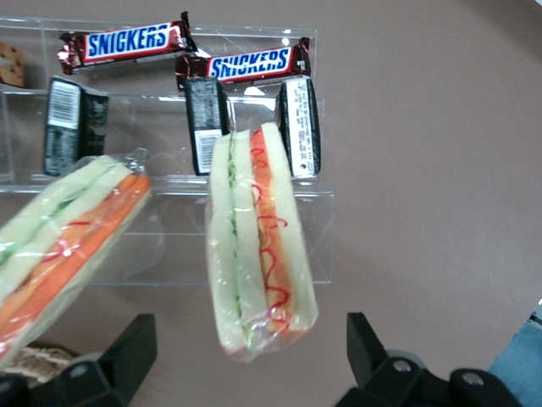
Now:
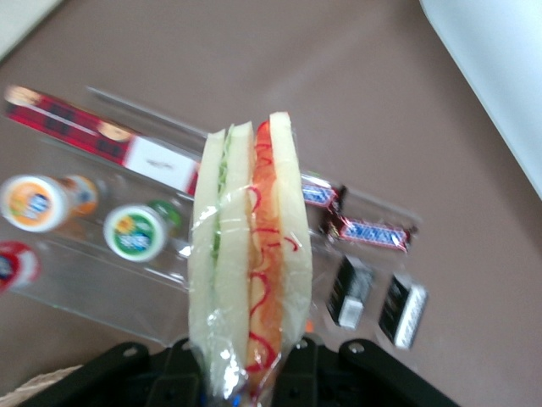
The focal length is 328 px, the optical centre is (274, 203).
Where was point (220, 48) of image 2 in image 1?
out of view
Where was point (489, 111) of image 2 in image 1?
out of view
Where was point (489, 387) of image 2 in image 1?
[490, 225]
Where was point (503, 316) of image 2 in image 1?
[477, 129]
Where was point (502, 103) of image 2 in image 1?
out of view
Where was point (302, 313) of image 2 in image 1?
moved
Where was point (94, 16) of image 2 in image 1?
out of view
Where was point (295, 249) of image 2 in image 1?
moved
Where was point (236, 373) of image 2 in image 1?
moved
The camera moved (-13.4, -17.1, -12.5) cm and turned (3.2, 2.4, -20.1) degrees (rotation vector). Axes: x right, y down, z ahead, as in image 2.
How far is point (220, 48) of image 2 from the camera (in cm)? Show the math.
Match in image 1: out of view, so can't triangulate
Estimated depth ≈ 47.3 cm
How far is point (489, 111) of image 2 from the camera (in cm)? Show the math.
Match in image 1: out of view, so can't triangulate
Estimated depth ≈ 51.0 cm
